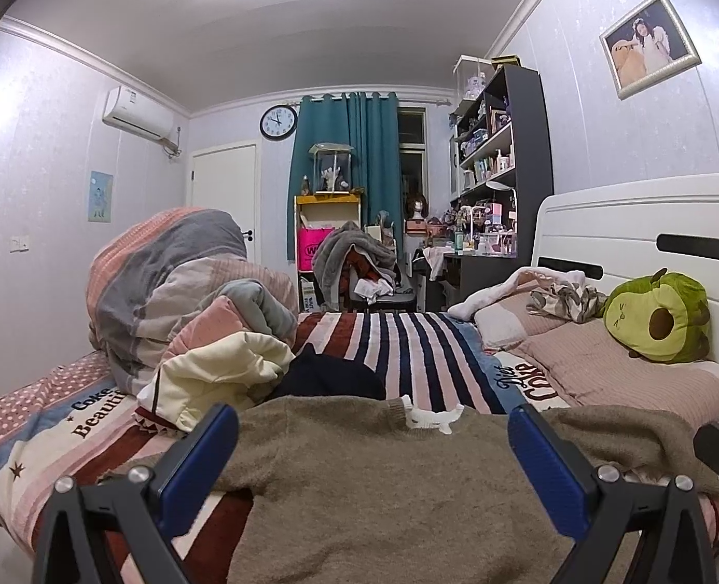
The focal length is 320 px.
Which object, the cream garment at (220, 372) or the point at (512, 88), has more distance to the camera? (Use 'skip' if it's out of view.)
point at (512, 88)
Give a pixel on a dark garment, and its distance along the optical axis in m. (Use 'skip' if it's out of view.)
(329, 375), 0.56 meters
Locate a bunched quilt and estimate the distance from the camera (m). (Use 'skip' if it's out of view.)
(168, 285), 0.66 meters
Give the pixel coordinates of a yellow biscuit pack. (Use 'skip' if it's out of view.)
skip
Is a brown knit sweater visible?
yes
